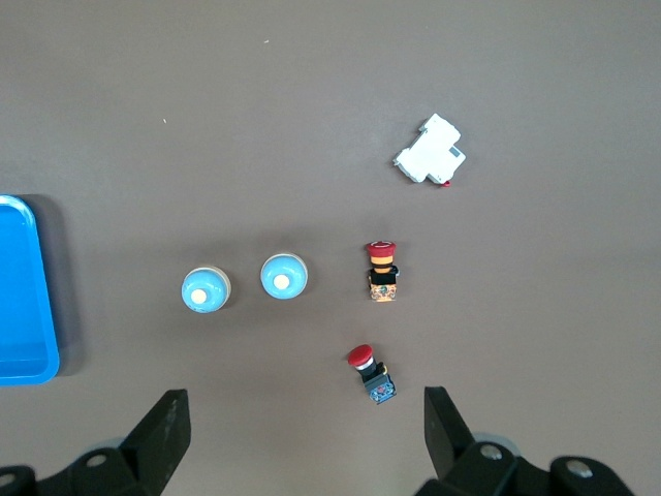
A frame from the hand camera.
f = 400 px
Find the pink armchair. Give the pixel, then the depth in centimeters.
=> not in the image
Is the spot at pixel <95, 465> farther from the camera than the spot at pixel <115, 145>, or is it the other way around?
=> the spot at pixel <115, 145>
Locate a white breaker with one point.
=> <430, 151>
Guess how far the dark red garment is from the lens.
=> not visible
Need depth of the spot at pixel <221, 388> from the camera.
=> 58.4 cm
